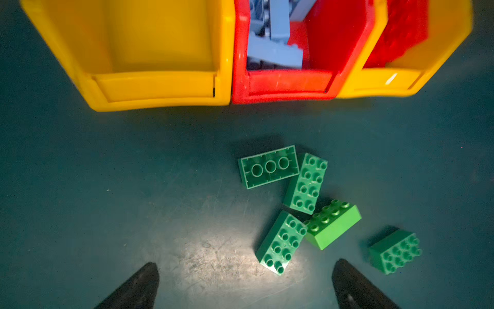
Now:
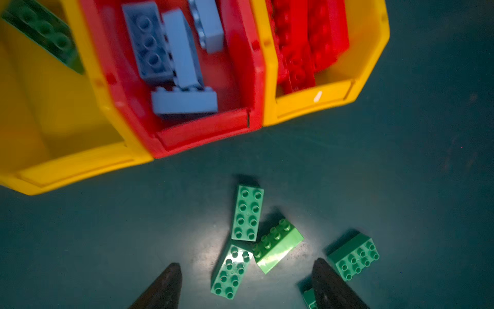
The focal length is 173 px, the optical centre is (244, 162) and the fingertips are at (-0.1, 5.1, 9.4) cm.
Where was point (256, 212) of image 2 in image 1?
[319, 183]
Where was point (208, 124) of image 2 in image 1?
[296, 77]
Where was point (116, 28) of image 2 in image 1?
out of view
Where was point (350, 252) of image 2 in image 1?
[394, 244]
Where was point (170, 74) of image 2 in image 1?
[262, 23]
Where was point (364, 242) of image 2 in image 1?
[408, 236]
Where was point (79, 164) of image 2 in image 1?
[160, 85]
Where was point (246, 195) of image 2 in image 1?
[312, 163]
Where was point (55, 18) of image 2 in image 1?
out of view
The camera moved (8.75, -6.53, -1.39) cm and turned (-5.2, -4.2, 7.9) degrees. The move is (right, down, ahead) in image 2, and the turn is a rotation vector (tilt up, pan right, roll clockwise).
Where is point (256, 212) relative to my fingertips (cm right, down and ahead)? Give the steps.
In image 1: (319, 183)
Lens distortion: small
Without the rotation = (319, 183) rotated by (5.2, 4.2, -7.9) degrees = (335, 156)
Disparity in x = 335 - 256 = 79 px
Pixels from centre = 335 - 244 = 91 px
Depth = (focal length × move right - pixels from centre × move ahead) / disparity = (173 × 8.75 - 91 × (-1.39)) / 79 = (1513.75 - (-126.49)) / 79 = 1640.24 / 79 = 20.8 cm
Right of the camera ≈ 1.4 cm
Down from the camera ≈ 5.6 cm
From the fingertips = (right, down, depth) - fingertips = (1.4, 5.6, 20.8) - (-0.1, 5.1, 9.4) = (1.5, 0.5, 11.4) cm
Would the fingertips close on that exact spot? no
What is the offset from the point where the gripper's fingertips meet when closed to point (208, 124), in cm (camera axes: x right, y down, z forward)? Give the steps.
In image 1: (296, 77)
Lens distortion: small
Without the rotation = (296, 77) rotated by (5.2, 4.2, -7.9) degrees = (299, 46)
Disparity in x = 299 - 208 = 91 px
Pixels from centre = 299 - 244 = 55 px
Depth = (focal length × move right - pixels from centre × move ahead) / disparity = (173 × 8.75 - 55 × (-1.39)) / 91 = (1513.75 - (-76.45)) / 91 = 1590.2 / 91 = 17.5 cm
Right of the camera ≈ -3.7 cm
Down from the camera ≈ -3.6 cm
From the fingertips = (right, down, depth) - fingertips = (-3.7, -3.6, 17.5) - (-0.1, 5.1, 9.4) = (-3.6, -8.7, 8.1) cm
Would the fingertips close on that exact spot? no
